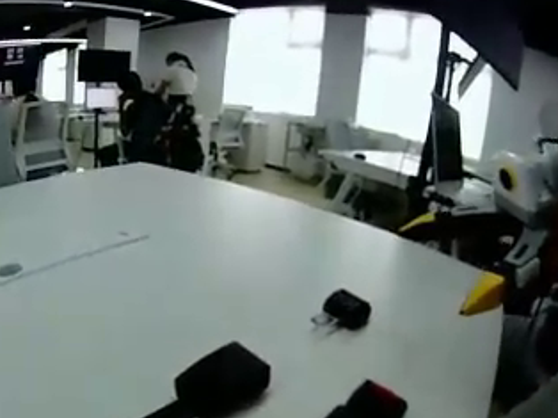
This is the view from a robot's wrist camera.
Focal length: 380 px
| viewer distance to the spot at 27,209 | 0.69 metres |
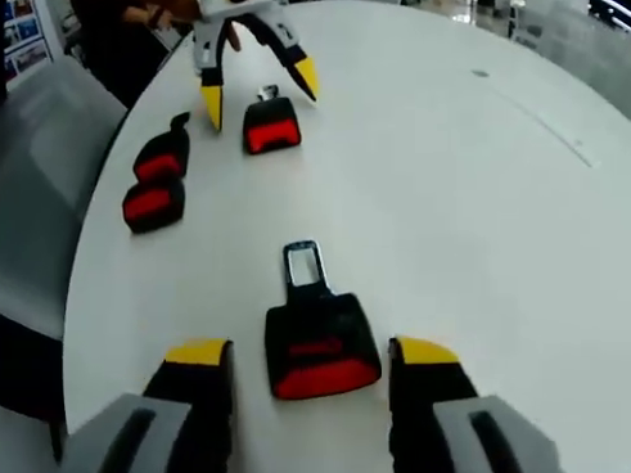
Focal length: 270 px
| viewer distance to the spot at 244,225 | 0.19 metres |
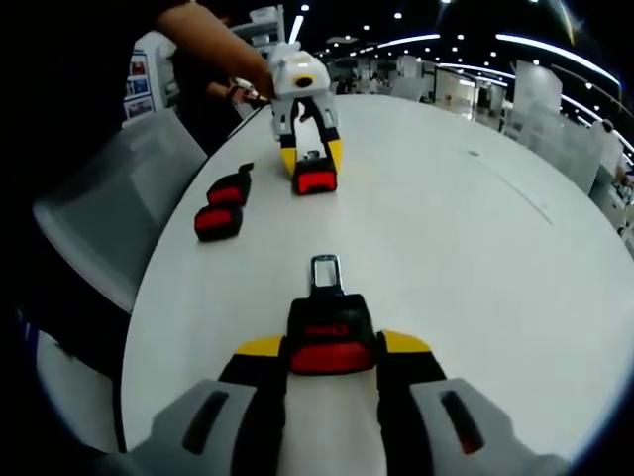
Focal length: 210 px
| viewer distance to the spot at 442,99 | 4.17 metres |
